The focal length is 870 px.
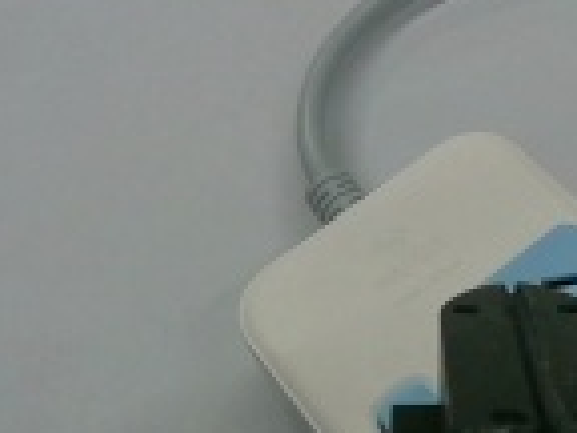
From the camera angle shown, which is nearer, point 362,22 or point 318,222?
point 318,222

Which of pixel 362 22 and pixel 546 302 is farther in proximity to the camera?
pixel 362 22

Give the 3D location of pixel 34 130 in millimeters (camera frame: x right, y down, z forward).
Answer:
(-69, -23, 263)

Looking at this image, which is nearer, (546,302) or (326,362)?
(546,302)

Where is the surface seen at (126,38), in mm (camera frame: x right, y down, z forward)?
(-46, -52, 274)

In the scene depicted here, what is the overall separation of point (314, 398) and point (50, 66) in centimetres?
15.4

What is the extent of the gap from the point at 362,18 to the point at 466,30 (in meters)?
0.029

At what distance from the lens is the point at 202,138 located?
246 mm

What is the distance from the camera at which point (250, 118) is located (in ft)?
0.805

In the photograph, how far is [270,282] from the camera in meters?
0.180

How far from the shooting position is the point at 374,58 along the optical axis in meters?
0.247

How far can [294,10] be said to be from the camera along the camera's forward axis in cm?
26.4

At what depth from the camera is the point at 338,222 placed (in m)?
0.184

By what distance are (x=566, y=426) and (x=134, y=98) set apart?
0.665ft

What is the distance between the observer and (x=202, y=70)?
260mm

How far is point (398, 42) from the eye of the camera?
0.248 metres

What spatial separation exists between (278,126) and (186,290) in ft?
0.172

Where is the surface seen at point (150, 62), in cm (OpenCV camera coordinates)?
(-3.8, -4.4, 26.6)

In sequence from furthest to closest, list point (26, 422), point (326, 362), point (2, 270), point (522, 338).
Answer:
1. point (2, 270)
2. point (26, 422)
3. point (326, 362)
4. point (522, 338)

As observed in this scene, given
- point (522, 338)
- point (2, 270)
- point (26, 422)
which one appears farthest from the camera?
point (2, 270)

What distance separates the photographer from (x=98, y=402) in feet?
0.689

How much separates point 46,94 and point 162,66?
34 mm

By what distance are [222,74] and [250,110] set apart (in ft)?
0.055
